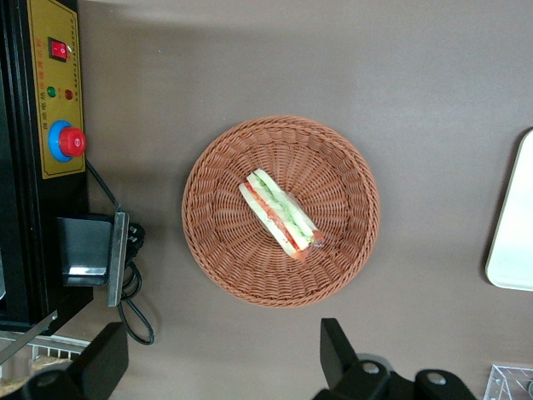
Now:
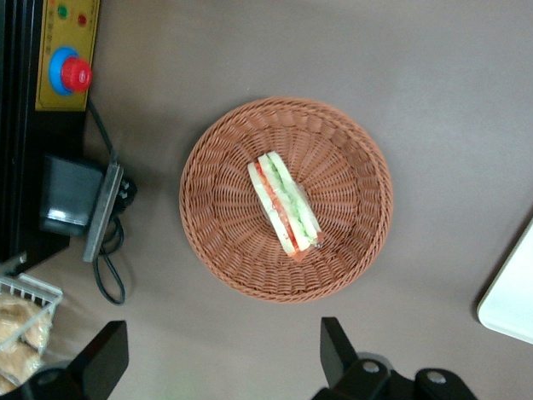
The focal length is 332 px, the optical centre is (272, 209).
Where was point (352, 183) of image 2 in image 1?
[337, 181]
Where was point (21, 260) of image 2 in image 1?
[53, 317]
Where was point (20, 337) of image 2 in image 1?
hidden
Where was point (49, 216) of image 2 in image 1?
[71, 272]
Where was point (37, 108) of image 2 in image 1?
[44, 177]
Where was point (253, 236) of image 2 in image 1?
[259, 250]
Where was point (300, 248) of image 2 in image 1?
[301, 248]
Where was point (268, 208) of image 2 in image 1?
[264, 219]
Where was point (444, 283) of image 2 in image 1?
[447, 254]
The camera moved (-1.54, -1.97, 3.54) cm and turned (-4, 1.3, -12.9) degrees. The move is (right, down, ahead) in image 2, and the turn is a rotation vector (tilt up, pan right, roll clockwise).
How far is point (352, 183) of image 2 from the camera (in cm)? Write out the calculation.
Same point in image 1: (337, 181)
Lens distortion: small
Without the rotation = (337, 181) rotated by (4, -1.3, 12.9) degrees = (337, 172)
Parallax in x = 337 - 352 = -15 px
Pixels from centre = 337 - 272 = 65 px
Depth = (focal length * move right - pixels from centre * move ahead) / parallax = (332 * (-1.54) - 65 * 3.54) / (-15) = (-511.28 - 230.1) / (-15) = -741.38 / (-15) = 49.4 cm
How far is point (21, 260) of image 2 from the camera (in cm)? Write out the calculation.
Same point in image 1: (53, 317)
Lens distortion: small
Without the rotation = (53, 317) rotated by (4, -1.3, 12.9) degrees = (29, 242)
Parallax in y = 242 - 260 = -18 px
Pixels from centre = 242 - 209 = 33 px
Depth = (focal length * move down - pixels from centre * move ahead) / parallax = (332 * (-1.97) - 33 * 3.54) / (-18) = (-654.04 - 116.82) / (-18) = -770.86 / (-18) = 42.8 cm
